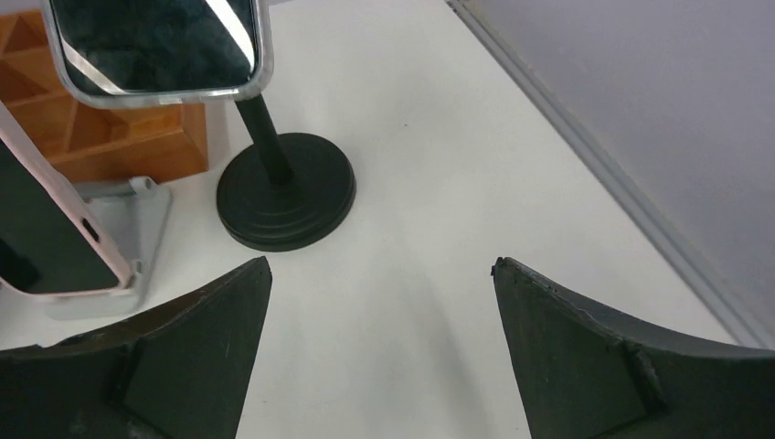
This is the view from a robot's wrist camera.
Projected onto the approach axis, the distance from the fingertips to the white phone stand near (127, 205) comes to 13.2 centimetres.
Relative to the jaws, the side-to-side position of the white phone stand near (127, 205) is 21.1 centimetres left.
